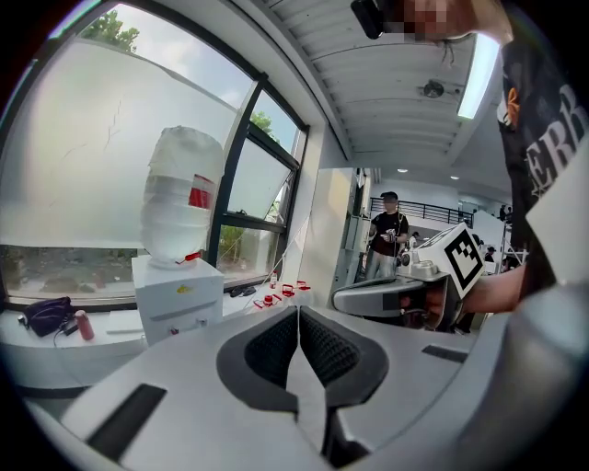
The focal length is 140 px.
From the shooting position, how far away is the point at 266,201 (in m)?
1.500

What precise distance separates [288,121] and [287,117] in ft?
0.206

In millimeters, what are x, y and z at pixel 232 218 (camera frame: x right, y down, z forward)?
(-551, -166, 1137)

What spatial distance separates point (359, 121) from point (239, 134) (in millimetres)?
1912

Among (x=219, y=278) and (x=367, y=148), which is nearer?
(x=219, y=278)

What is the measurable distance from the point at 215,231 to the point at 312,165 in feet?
4.595

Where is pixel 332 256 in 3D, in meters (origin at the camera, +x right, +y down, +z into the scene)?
(0.395, 0.202, 1.478)

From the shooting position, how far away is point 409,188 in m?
5.797

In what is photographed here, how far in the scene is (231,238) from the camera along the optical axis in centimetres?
126.0

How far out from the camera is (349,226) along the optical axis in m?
1.642

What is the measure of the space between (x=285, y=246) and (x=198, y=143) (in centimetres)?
152.4

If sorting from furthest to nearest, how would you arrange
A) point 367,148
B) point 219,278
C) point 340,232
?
point 367,148
point 340,232
point 219,278

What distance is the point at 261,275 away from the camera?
5.521ft

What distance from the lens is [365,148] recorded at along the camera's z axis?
233.1 cm

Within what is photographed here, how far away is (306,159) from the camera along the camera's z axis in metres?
1.728

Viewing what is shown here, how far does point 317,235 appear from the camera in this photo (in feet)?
5.230

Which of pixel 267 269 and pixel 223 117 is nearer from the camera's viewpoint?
pixel 223 117
